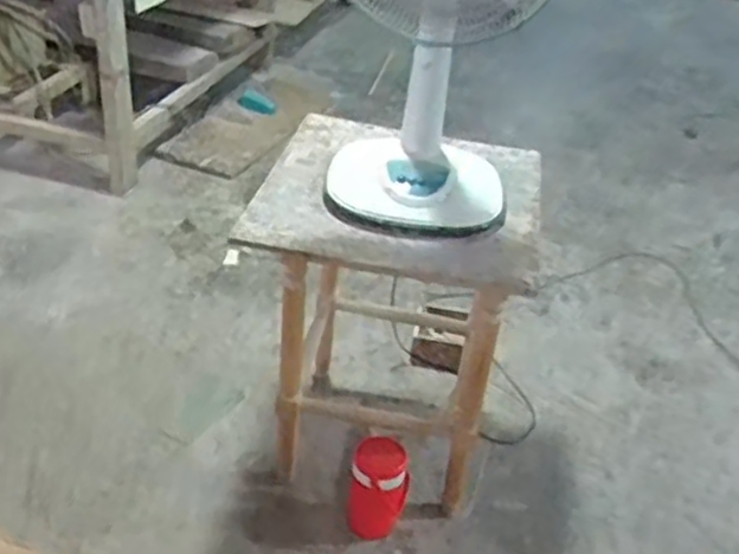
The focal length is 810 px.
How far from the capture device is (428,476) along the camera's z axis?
189.3 cm

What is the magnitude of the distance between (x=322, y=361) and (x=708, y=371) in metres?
1.286

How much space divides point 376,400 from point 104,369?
69.9cm

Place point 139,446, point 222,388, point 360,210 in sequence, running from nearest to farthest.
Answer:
point 360,210
point 139,446
point 222,388

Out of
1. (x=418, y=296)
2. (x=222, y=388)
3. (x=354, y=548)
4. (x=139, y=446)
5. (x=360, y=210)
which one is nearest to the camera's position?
(x=360, y=210)

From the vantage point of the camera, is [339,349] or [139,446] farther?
[339,349]

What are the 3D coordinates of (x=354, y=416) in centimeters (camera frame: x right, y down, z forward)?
(-3.2, 30.1, 176.3)

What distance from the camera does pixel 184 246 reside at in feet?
9.130

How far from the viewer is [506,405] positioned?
2.206 m

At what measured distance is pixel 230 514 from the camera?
179.3 centimetres

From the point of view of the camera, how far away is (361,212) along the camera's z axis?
4.949 feet

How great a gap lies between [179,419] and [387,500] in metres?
0.584

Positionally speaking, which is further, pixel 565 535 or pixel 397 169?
pixel 565 535

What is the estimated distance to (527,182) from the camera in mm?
1754

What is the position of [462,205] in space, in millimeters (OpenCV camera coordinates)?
(179, -138, 1569)

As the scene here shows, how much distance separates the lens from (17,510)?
5.841ft

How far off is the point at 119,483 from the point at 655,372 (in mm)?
1624

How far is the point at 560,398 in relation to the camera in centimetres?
230.0

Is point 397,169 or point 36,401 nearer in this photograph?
point 397,169

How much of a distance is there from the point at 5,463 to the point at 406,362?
1.076 metres

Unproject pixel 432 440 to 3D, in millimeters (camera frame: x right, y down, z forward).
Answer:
(145, 376, 1867)

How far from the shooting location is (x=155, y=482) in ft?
6.060

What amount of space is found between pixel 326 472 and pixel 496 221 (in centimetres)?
73.9
